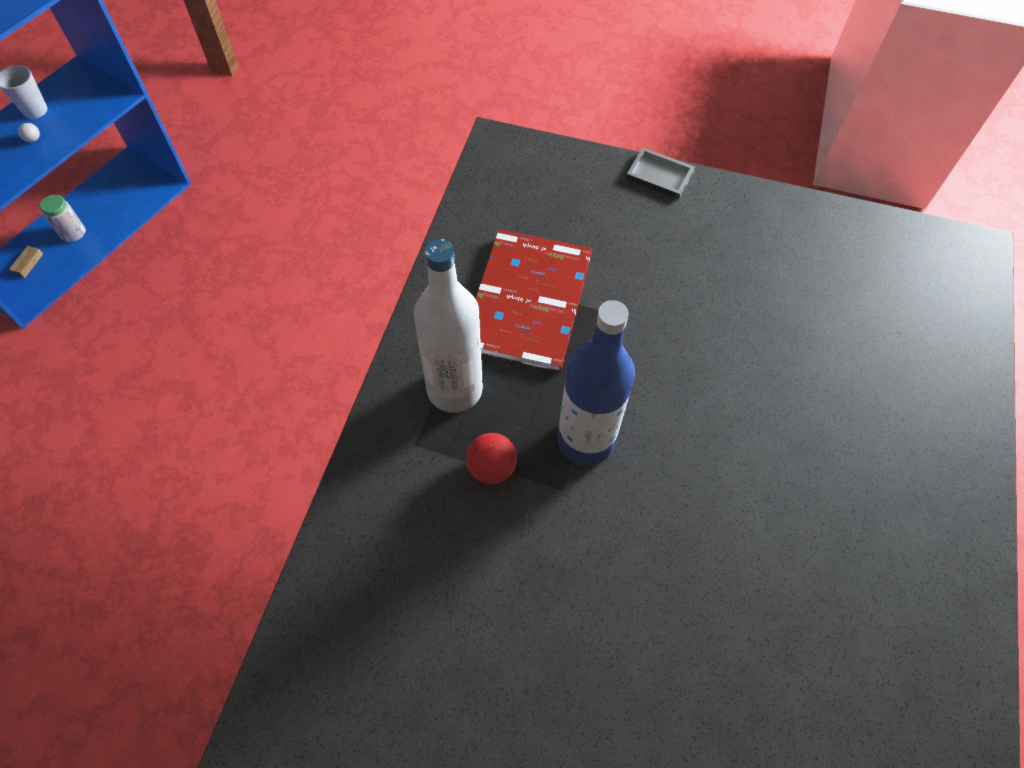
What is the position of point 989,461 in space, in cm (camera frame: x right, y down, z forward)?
(62.7, 10.2, 106.2)

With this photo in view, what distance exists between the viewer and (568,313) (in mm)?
1147

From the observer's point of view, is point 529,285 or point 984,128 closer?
point 529,285

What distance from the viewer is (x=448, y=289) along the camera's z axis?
0.88 meters

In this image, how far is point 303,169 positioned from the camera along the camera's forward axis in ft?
6.94

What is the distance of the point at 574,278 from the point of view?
1.18 metres

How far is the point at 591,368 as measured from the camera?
869mm

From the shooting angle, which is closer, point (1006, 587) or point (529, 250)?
point (1006, 587)

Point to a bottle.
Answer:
(596, 390)

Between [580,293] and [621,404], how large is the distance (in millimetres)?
291

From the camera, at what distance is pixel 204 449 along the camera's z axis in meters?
1.73

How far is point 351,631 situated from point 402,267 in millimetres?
1170

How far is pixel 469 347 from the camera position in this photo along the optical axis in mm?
960

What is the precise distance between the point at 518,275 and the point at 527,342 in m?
0.12

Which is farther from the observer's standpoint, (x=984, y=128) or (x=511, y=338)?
(x=984, y=128)

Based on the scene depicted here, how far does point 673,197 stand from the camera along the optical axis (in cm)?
127.3

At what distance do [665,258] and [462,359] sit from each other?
1.350 feet

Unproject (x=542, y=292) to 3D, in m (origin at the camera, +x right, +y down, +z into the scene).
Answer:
(0.044, -0.132, 1.164)
